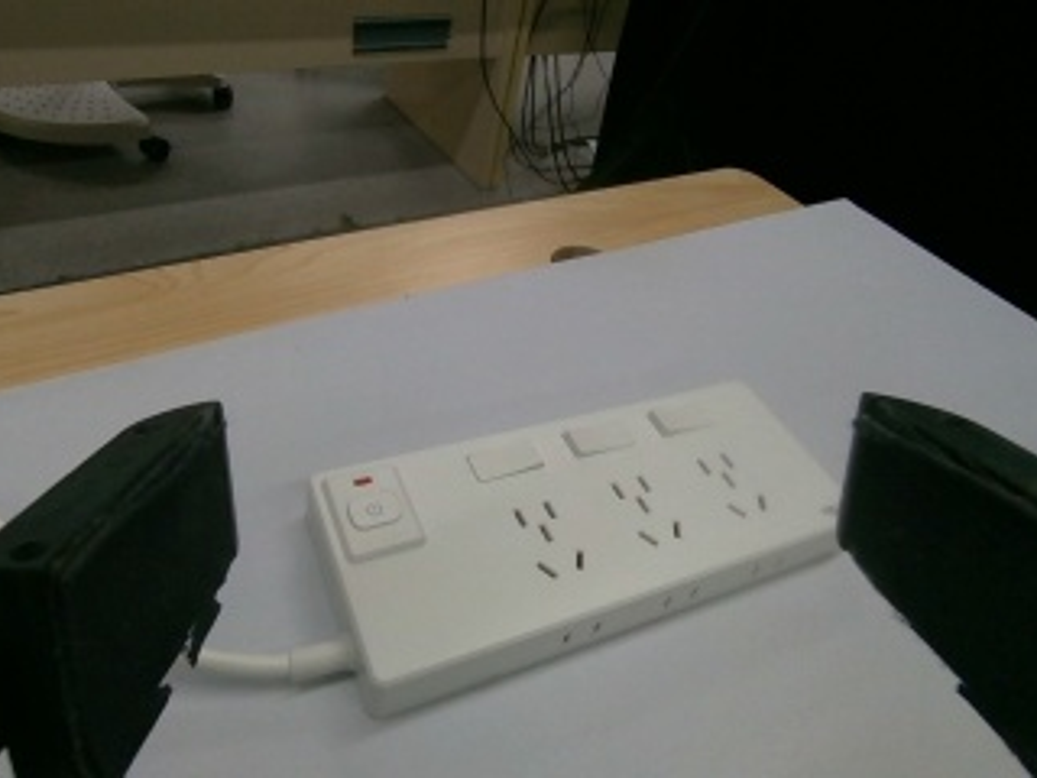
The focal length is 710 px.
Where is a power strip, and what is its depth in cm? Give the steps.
Pixel: (571, 536)
Edges: (553, 423), (613, 632)
Apparent size = sqrt((613 - 553)^2 + (632 - 423)^2) = 217 px
Physical size: about 8.7 cm
Distance = focal length * physical size / apparent size = 710 * 8.7 / 217 = 28.5 cm
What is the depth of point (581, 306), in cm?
40.8
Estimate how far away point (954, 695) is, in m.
0.264
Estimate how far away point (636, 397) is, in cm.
35.9
